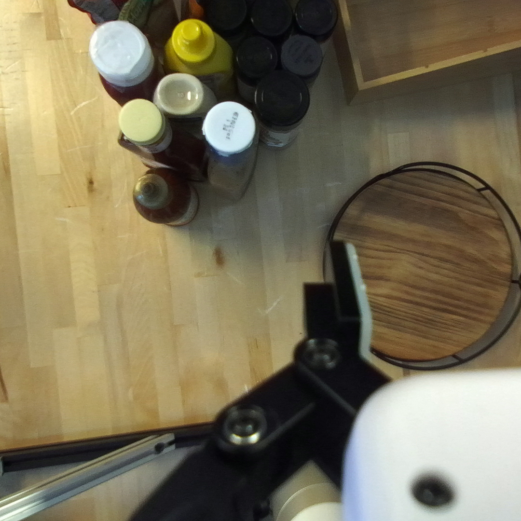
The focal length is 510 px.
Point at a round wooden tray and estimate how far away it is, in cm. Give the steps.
Position in the image: (423, 228)
Opposite edges: (397, 172), (462, 350)
Apparent span = √((462 - 397)² + (350 - 172)²) = 189 px
Real span ≈ 22.9 cm
Distance = focal length × real span / apparent span = 510 × 22.9 / 189 = 61.8 cm
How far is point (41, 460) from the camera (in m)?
0.581
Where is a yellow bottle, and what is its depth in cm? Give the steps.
Position in the image: (198, 51)
Opposite edges: (170, 37), (232, 72)
Apparent span = √((232 - 170)² + (72 - 37)²) = 71 px
Real span ≈ 7.0 cm
Distance = focal length × real span / apparent span = 510 × 7.0 / 71 = 50.3 cm
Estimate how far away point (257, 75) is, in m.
0.510
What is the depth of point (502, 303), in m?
0.618
